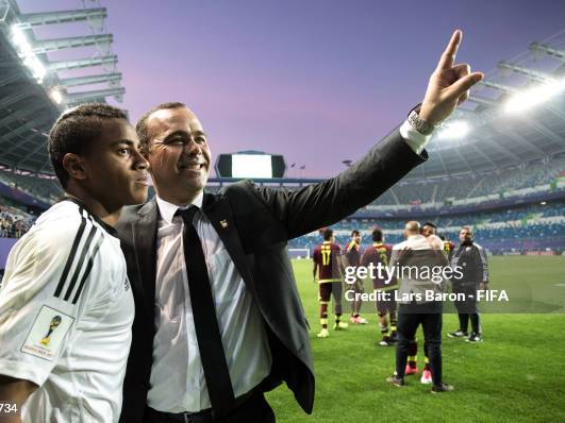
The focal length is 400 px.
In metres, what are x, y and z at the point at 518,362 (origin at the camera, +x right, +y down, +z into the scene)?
(4.05, 2.60, 6.98)

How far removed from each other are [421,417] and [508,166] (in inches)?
2355

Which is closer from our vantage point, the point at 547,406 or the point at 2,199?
the point at 547,406

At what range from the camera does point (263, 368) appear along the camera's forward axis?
1.88 meters

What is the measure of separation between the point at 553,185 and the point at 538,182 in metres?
3.31

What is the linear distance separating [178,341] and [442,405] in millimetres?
4509

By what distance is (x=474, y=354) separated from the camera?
7588 millimetres

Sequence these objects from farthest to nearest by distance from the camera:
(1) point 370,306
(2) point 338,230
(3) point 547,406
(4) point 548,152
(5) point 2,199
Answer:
(2) point 338,230, (4) point 548,152, (5) point 2,199, (1) point 370,306, (3) point 547,406

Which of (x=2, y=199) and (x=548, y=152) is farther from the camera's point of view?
(x=548, y=152)

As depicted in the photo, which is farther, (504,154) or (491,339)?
(504,154)

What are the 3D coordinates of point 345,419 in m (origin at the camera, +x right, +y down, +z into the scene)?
(0.72, 2.38, 4.61)

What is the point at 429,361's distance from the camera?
18.4 ft

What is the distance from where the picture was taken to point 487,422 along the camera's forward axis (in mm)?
4574

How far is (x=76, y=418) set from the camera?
1.28m

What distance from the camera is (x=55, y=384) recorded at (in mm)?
1249

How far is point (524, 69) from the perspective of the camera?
33782 mm

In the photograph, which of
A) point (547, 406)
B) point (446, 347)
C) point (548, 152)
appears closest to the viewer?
point (547, 406)

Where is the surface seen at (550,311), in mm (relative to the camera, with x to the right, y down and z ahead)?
(7944, 2982, 12084)

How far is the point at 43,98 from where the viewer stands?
26.3 m

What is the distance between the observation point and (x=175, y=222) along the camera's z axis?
78.2 inches

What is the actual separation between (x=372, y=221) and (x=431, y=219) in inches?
365

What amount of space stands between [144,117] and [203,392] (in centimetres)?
142

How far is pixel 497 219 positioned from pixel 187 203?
190 ft
